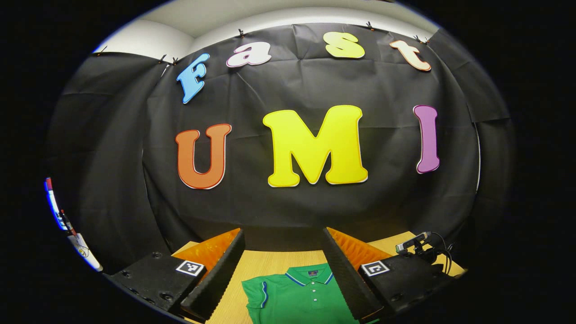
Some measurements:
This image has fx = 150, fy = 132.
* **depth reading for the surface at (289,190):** 433 millimetres
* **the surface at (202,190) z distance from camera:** 458 millimetres
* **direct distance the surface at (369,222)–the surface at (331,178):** 247 millimetres
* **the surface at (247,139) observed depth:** 452 millimetres
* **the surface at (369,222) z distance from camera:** 412 millimetres
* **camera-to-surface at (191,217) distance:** 464 millimetres
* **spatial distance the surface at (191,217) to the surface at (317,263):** 532 millimetres
